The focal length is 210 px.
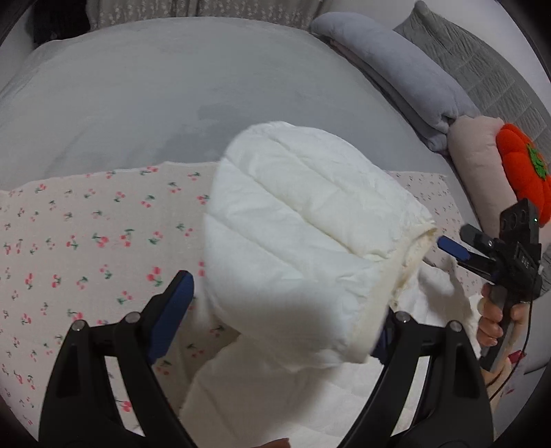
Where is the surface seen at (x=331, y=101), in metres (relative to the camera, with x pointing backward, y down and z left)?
(-0.375, -0.242, -0.137)

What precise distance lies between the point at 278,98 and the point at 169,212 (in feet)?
0.89

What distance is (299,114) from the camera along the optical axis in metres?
0.32

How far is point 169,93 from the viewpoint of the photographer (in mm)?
264

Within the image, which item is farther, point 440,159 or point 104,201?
point 440,159

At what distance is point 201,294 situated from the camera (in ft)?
0.53

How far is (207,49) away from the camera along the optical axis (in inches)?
14.85

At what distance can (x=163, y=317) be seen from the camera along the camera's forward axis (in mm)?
76

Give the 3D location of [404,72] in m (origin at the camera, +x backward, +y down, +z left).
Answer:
(-0.415, -0.438, -0.417)

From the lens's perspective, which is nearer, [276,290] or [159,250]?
[276,290]

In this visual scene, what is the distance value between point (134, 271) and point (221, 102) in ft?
0.84

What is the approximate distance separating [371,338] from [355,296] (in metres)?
0.02

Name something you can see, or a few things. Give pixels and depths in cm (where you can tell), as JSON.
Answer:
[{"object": "grey bed sheet", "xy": [137, 96], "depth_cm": 24.7}, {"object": "pink pillow", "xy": [478, 165]}, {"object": "cherry-print cloth", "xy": [86, 241], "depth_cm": 14.4}, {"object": "orange pumpkin cushion", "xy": [523, 165]}, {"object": "white quilted hooded jacket", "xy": [303, 234]}]

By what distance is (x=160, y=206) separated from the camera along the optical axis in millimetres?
184

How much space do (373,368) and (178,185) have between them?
260 mm

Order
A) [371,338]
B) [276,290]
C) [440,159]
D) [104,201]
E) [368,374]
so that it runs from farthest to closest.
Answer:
[440,159] → [104,201] → [368,374] → [276,290] → [371,338]

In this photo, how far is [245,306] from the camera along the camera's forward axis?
0.342ft

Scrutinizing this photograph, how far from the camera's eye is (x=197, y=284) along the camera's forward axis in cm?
16.4
